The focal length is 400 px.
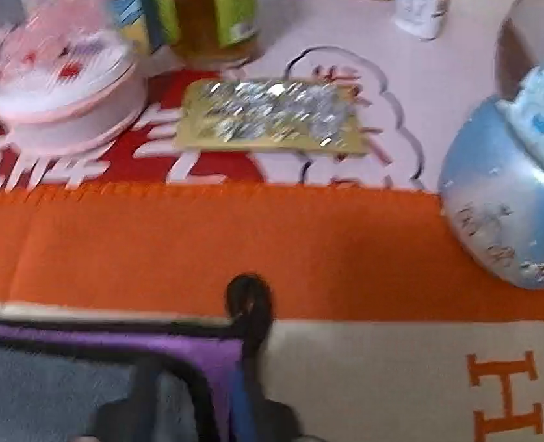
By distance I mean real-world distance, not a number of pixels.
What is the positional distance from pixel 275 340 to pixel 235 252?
49 mm

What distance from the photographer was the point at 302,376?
16.0 centimetres

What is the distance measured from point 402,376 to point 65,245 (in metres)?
0.18

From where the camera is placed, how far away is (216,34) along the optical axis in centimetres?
26.2

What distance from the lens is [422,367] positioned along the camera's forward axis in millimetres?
165

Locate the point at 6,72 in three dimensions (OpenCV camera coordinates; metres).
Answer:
(-0.169, -0.106, 0.209)

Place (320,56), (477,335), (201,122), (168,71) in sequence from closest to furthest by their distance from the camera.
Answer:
1. (477,335)
2. (201,122)
3. (168,71)
4. (320,56)

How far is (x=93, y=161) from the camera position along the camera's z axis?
23.0cm

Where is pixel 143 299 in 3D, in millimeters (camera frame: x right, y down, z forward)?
(-59, 37, 176)

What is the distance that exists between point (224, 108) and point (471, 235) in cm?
16.8

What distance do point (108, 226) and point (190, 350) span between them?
90 millimetres

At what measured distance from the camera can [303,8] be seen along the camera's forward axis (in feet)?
1.21

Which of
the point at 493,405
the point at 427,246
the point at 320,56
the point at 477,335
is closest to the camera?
the point at 493,405

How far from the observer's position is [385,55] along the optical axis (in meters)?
0.32

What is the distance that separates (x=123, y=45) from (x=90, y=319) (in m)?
0.17

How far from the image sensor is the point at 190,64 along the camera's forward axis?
0.29m

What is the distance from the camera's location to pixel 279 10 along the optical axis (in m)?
0.36

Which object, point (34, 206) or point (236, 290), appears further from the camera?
point (34, 206)

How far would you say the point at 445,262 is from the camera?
19.8 cm

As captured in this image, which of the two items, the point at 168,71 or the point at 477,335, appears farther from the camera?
the point at 168,71

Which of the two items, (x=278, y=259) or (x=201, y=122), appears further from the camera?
(x=201, y=122)

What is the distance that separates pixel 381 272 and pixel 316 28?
252 millimetres

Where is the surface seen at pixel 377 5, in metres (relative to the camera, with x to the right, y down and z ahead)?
(0.128, -0.242, 0.392)
